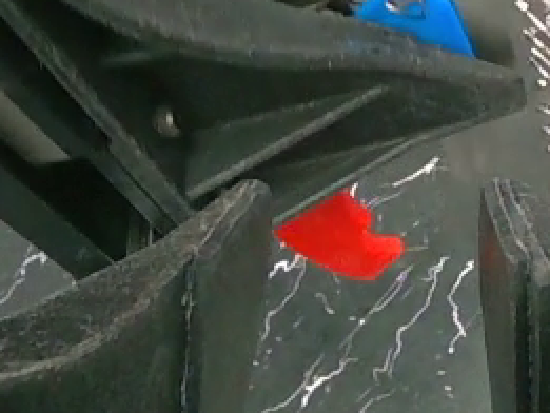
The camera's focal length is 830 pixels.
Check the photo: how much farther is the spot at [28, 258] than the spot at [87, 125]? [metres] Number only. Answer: 0.363
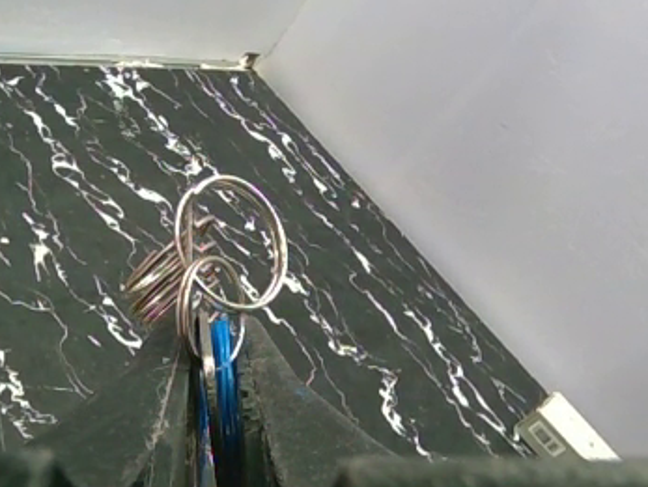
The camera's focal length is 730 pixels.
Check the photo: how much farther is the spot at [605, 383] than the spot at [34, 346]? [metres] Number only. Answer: 0.371
